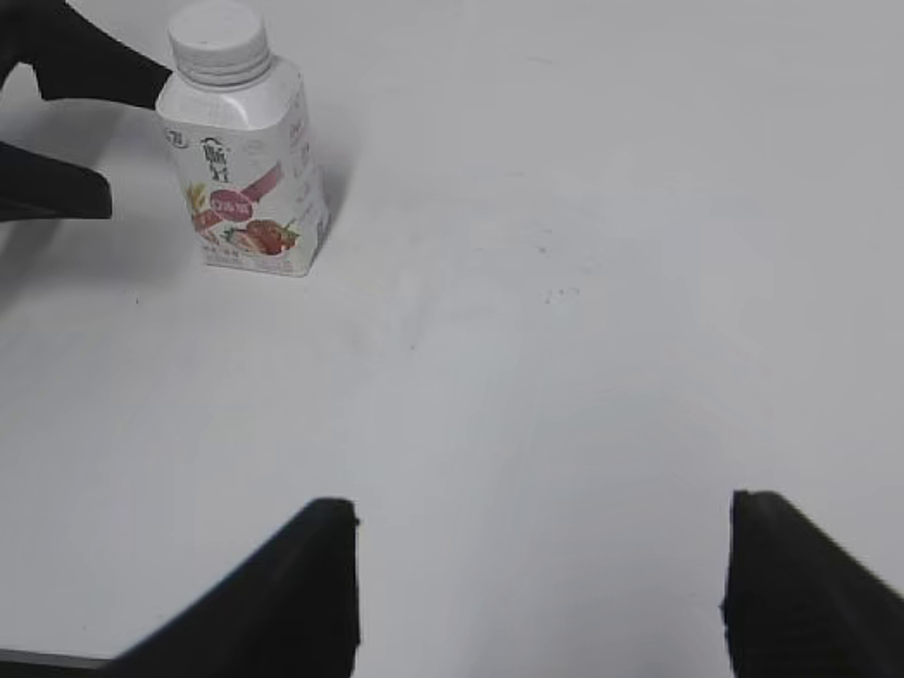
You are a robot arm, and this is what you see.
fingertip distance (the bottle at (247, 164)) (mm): 328
